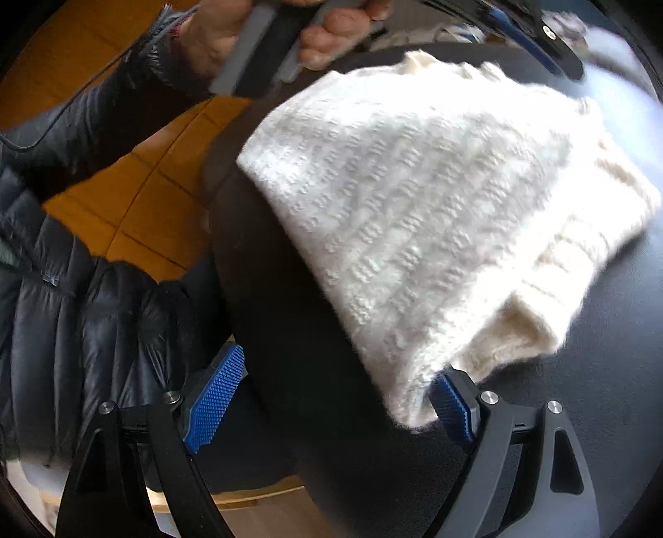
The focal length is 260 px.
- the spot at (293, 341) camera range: 193 mm.
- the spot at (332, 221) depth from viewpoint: 167 mm.
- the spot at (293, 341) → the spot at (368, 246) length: 98 mm.
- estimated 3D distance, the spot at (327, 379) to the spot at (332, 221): 106 mm.
